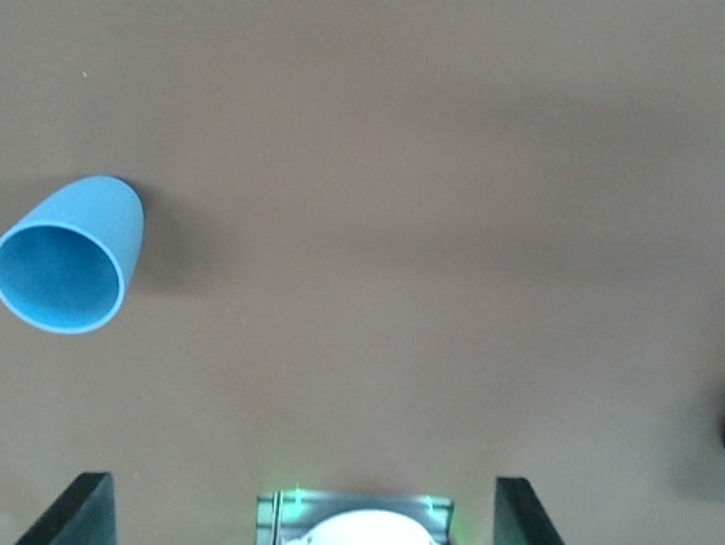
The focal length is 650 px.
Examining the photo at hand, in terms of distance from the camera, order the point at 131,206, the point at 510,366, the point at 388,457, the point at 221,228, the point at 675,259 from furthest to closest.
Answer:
the point at 388,457, the point at 510,366, the point at 675,259, the point at 221,228, the point at 131,206

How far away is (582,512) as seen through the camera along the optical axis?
2.188 feet

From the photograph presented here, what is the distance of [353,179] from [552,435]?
319 millimetres

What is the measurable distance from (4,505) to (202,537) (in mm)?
191

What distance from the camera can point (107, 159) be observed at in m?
0.452

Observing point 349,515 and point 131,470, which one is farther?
point 349,515

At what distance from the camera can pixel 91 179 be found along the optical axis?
444 millimetres

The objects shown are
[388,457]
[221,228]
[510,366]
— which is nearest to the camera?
[221,228]

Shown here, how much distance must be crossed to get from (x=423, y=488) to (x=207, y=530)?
0.219 metres

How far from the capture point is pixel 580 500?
658 millimetres

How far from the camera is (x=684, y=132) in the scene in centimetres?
46.9

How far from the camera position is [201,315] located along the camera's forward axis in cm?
52.1

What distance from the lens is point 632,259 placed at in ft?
1.707

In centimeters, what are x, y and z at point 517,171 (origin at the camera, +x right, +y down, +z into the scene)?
(11.4, -7.5, 47.6)

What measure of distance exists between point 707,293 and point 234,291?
0.391 m

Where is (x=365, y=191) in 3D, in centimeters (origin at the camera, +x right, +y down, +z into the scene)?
(0.2, -6.0, 47.6)

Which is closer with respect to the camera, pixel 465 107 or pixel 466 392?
pixel 465 107

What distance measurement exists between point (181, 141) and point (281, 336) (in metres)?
0.180

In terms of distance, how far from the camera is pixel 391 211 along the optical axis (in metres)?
0.486

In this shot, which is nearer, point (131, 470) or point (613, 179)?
point (613, 179)

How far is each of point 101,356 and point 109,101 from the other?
0.714ft

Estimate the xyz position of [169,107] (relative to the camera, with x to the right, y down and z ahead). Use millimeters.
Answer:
(-132, -113, 437)

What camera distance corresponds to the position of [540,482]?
64.1 cm
